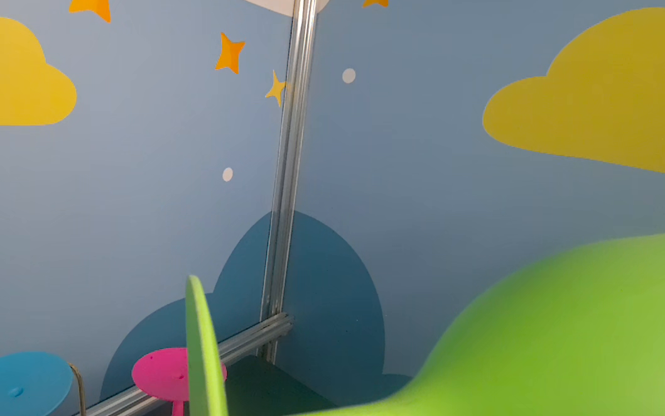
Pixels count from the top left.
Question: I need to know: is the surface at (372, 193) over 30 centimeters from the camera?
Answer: yes

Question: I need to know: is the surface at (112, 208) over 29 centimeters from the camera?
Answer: yes

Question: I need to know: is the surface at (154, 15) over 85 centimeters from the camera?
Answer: no

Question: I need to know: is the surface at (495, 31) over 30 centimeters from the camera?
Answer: yes

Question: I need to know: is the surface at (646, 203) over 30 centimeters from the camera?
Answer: yes

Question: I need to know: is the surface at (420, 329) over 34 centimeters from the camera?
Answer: yes

